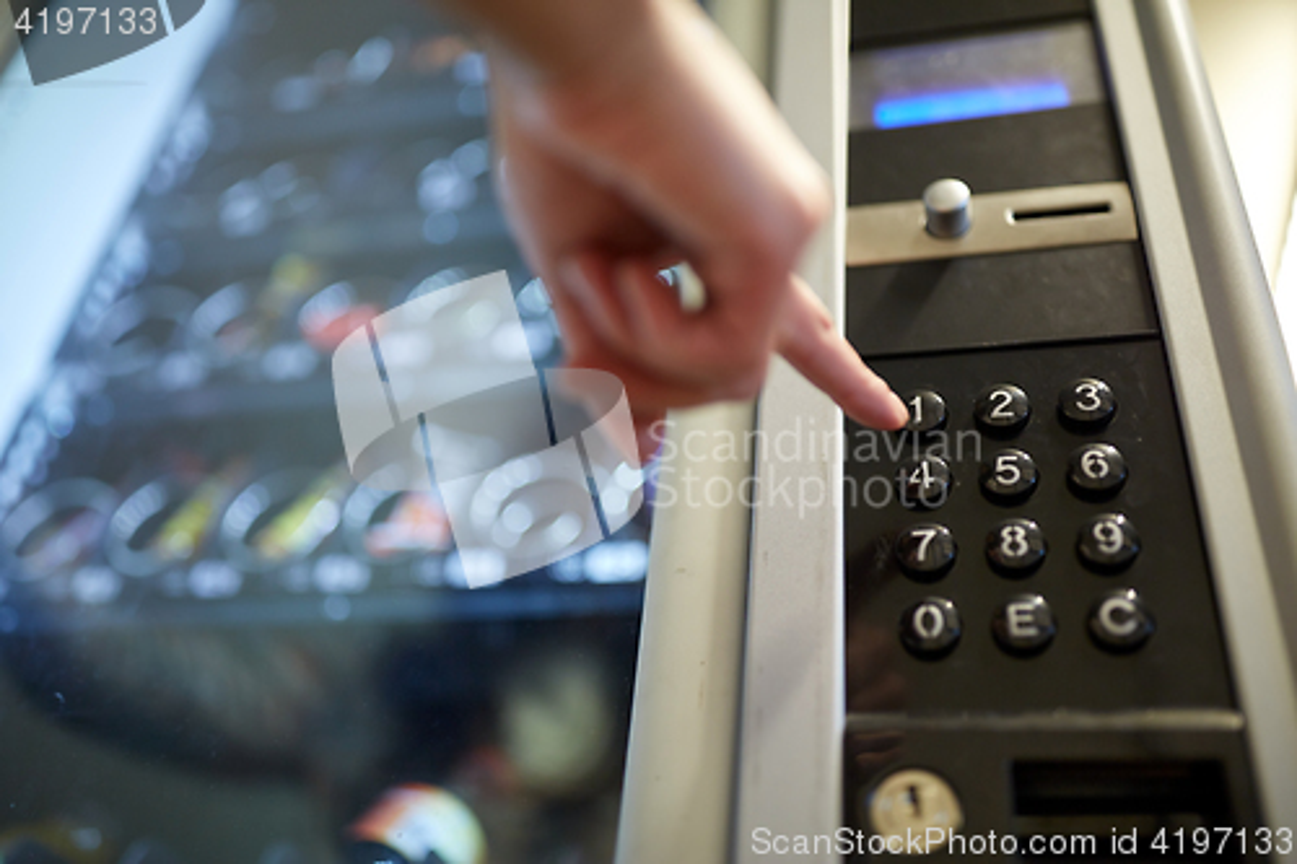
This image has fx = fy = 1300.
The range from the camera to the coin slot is 40.8 cm.
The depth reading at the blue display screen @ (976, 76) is 45.1 cm.
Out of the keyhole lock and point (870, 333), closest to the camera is the keyhole lock.
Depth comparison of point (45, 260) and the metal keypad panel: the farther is point (45, 260).
